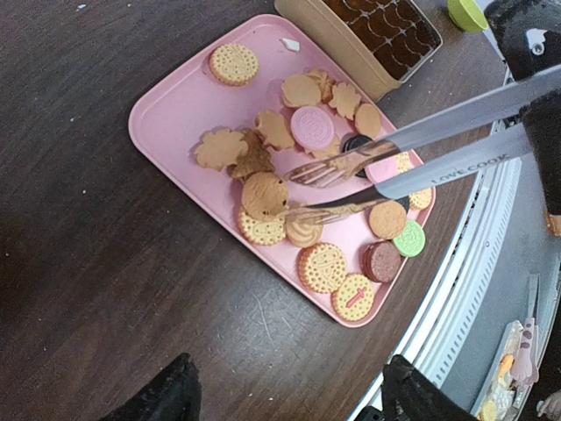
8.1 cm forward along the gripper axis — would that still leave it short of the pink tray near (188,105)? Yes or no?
Yes

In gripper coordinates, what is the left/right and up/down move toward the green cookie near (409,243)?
0.132 m to the right, 0.065 m down

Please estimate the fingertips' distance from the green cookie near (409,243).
0.255 m

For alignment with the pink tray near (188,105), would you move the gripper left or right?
Left

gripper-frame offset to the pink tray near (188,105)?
0.094 m to the left, 0.080 m up, 0.200 m forward

